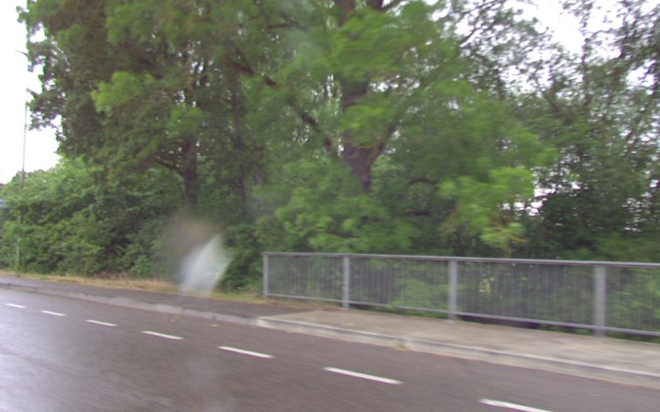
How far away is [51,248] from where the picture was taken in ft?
69.2

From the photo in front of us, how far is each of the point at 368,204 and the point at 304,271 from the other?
2278mm

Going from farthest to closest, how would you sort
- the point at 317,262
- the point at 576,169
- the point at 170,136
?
1. the point at 170,136
2. the point at 576,169
3. the point at 317,262

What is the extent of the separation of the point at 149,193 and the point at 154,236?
361 inches

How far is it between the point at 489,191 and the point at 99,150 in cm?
1377

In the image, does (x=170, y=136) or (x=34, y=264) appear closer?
(x=170, y=136)

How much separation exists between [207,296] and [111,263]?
7.12m

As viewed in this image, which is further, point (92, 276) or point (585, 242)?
point (92, 276)

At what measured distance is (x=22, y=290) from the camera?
1679cm

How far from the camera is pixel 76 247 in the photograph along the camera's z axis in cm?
2002

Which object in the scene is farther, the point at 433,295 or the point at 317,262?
the point at 317,262

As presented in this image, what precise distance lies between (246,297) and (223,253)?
9.37 feet

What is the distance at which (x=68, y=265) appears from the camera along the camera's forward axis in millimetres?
21421

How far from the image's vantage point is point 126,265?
19307 mm

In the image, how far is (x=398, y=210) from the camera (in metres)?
12.8

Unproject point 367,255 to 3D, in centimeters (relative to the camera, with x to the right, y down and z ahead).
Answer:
(75, 95, 1180)

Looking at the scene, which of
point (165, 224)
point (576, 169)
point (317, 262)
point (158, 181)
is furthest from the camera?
point (158, 181)

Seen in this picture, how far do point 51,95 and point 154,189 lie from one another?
25.7 feet

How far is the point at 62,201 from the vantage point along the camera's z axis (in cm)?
2220

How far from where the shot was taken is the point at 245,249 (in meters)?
15.5

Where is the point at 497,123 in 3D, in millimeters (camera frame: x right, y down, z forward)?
(3564, -1707, 12662)

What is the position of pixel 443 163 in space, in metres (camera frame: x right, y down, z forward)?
(2.37, -0.86, 12.47)

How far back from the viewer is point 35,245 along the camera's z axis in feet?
72.7
